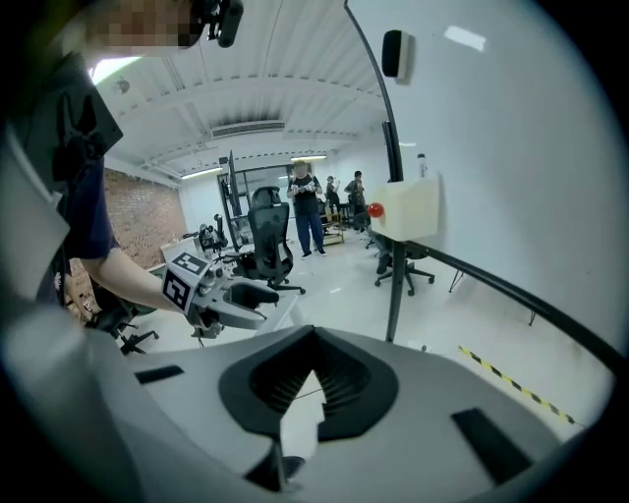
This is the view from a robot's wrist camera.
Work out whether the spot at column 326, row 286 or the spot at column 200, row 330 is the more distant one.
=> spot at column 326, row 286
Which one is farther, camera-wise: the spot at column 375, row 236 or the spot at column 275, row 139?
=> spot at column 275, row 139
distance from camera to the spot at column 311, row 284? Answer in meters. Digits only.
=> 1.87
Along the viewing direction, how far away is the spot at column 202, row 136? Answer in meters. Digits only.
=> 2.23
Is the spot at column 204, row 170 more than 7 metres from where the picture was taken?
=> no
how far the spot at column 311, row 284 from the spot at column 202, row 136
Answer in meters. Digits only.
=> 3.67
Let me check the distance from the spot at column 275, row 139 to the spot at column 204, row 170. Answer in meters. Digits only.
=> 2.36
